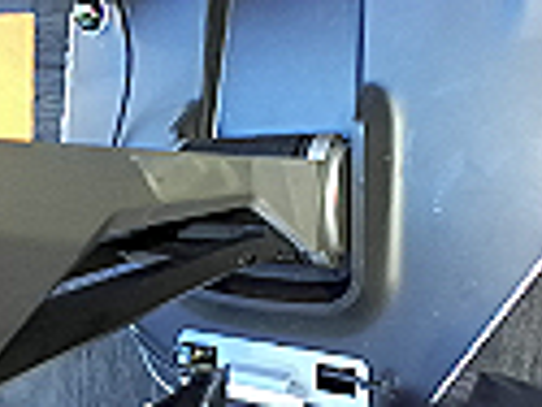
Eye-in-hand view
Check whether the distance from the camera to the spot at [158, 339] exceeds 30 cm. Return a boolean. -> True
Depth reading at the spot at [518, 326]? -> Maybe 57.7 cm.
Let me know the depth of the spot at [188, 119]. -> Estimated at 48.2 cm.
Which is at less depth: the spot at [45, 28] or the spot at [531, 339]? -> The spot at [531, 339] sits closer.
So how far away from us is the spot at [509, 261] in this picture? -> About 33.7 cm.
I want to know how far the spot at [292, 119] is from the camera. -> About 44.9 cm from the camera.
